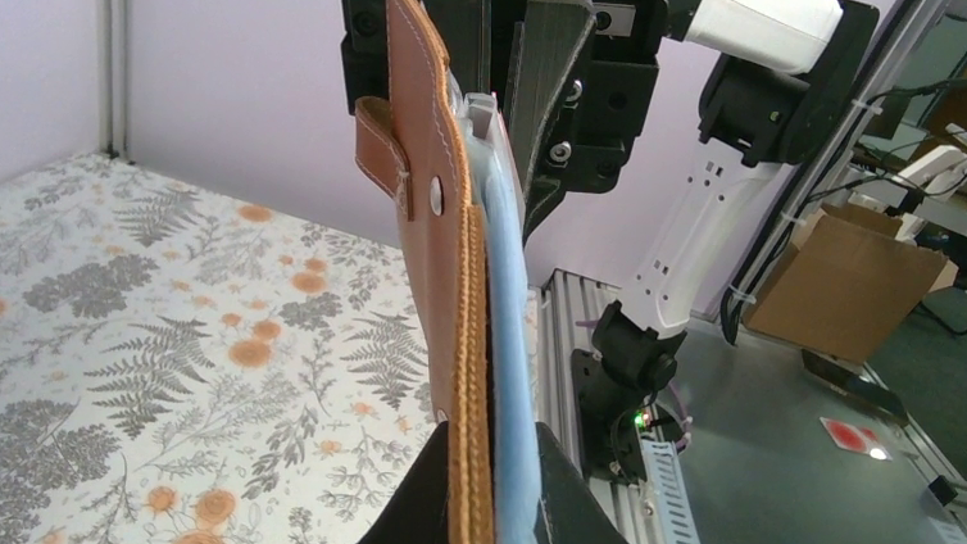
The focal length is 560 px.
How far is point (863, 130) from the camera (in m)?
0.764
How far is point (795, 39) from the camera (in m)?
0.379
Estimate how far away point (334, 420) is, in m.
0.533
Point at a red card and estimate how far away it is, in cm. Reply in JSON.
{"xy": [854, 438], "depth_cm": 77.3}
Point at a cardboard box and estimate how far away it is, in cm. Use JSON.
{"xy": [850, 280], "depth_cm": 88.7}
